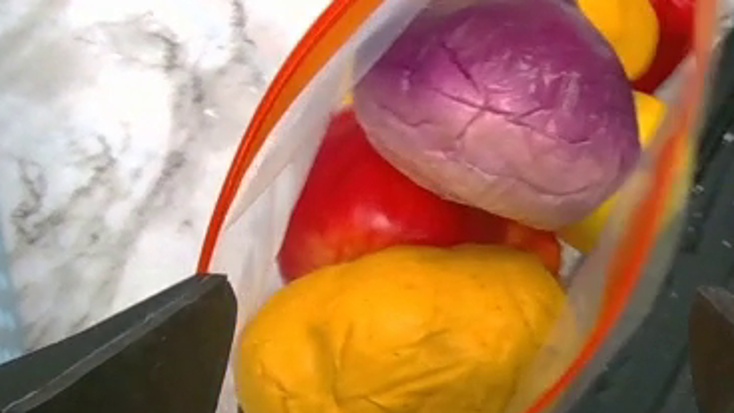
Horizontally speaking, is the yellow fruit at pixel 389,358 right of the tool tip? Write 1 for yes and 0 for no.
0
